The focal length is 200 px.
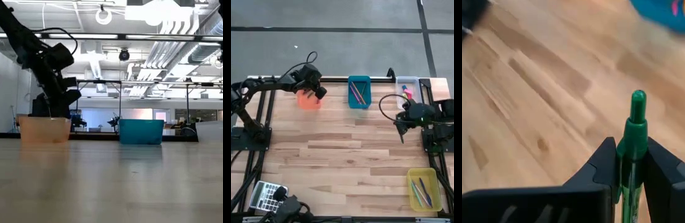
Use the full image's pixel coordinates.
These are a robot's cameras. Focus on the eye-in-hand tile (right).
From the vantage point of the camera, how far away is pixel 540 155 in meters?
0.39

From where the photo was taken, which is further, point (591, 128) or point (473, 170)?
point (473, 170)

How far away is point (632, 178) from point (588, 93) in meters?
0.28

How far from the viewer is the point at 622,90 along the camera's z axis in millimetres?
327

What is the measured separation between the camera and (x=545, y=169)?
379mm

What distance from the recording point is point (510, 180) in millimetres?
420

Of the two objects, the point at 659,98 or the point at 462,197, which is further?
the point at 659,98

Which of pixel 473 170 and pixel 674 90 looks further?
pixel 473 170

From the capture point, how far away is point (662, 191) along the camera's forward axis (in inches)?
2.50

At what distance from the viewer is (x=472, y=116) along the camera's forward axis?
530 millimetres

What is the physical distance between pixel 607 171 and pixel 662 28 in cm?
32.0

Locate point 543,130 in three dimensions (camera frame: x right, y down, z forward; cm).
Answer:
(-5.5, 3.6, 40.2)

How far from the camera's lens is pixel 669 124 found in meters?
0.27

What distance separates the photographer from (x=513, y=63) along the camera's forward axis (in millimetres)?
493

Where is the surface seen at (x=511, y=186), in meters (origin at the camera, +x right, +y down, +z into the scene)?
(-0.117, 0.145, 0.415)

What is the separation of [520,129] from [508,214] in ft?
1.34

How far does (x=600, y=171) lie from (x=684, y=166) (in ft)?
0.10

